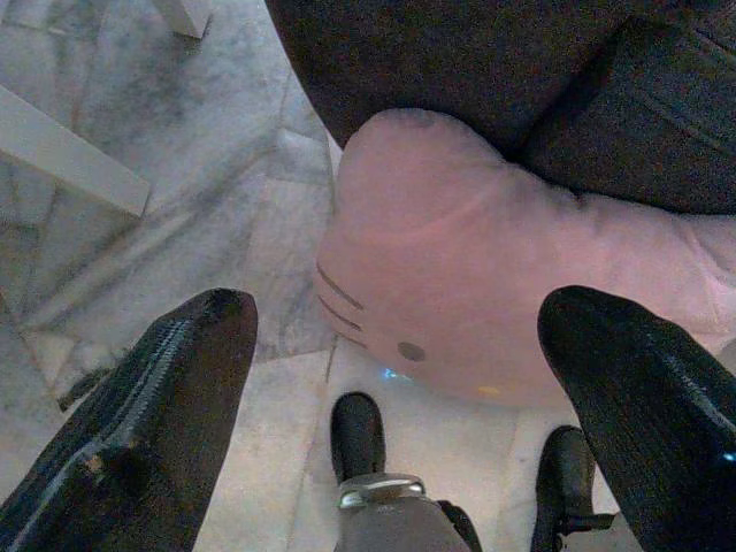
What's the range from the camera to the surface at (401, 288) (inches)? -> ~17.3 inches
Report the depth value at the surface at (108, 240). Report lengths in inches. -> ~26.8 inches
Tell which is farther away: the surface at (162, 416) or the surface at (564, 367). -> the surface at (564, 367)
